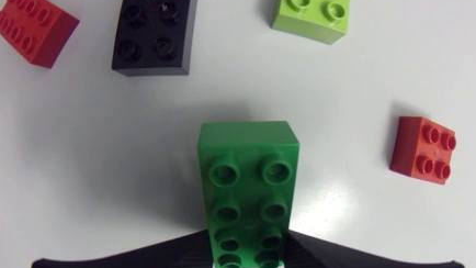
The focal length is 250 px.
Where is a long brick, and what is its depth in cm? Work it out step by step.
Position in the image: (248, 193)
Edges: (204, 199), (293, 195)
Apparent span = √((293 − 204)² + (199 − 195)²) = 89 px
Real span ≈ 3.1 cm
Distance from the camera = focal length × real span ÷ apparent span = 250 × 3.1 ÷ 89 = 8.7 cm
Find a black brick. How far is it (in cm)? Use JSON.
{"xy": [155, 25], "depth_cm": 8.3}
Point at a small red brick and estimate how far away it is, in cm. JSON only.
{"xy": [423, 149], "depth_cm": 10.6}
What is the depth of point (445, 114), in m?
0.12
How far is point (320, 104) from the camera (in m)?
0.12
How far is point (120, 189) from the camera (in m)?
0.11
